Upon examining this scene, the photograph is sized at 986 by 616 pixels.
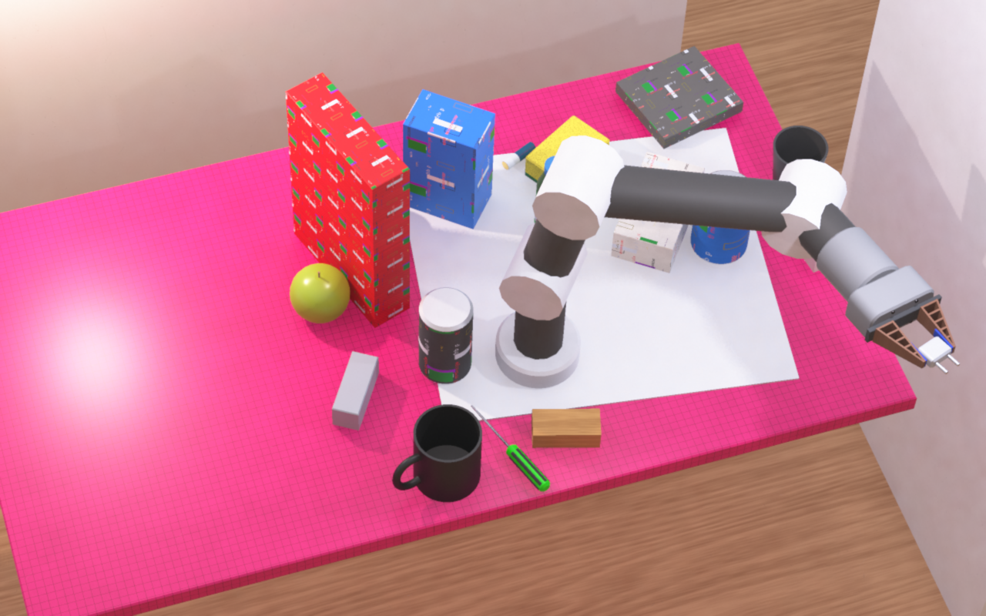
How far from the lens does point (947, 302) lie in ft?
11.68

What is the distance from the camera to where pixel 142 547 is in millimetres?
3003

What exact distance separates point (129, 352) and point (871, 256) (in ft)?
3.05

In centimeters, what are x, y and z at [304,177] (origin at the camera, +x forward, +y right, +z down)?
(314.1, -23.3, -16.2)

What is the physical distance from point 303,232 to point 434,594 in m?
0.82

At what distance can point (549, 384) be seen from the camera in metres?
3.14

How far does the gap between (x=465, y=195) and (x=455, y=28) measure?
0.44 meters

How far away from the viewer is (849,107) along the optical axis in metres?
4.43

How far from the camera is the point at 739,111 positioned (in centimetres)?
341.1

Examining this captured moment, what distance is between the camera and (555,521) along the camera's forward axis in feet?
12.88

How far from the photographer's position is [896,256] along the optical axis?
371.1cm

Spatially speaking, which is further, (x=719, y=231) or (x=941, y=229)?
(x=941, y=229)

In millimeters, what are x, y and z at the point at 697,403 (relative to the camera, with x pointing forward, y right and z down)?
(3144, 254, 118)

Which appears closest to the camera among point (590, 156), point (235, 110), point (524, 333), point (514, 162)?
point (590, 156)

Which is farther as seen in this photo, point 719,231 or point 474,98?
point 474,98

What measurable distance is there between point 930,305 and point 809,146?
447 millimetres

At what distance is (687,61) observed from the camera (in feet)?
11.28
